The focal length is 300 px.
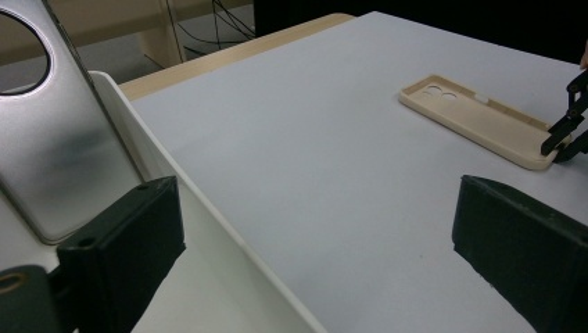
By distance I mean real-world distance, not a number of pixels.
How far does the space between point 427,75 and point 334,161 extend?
207 millimetres

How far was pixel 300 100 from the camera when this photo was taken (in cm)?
37.6

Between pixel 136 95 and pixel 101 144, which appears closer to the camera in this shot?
pixel 101 144

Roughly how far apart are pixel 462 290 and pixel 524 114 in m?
0.245

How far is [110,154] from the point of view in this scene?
0.746ft

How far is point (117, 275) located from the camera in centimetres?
6.3

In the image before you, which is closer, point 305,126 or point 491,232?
point 491,232

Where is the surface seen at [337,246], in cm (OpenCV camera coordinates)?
(3.3, 6.0, 22.6)

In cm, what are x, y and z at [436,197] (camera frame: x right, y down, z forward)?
(12.5, 2.7, 26.2)

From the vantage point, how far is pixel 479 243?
8.3 centimetres

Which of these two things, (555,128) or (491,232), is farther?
(555,128)

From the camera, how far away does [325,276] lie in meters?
0.209

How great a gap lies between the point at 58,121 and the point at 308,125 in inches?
8.75

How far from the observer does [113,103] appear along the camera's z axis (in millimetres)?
226

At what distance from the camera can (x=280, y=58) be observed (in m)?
0.464

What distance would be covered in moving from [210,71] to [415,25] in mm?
391

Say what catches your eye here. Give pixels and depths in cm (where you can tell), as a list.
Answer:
- phone case (477,114): 35.2 cm
- box (210,224)

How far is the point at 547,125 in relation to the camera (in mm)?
324
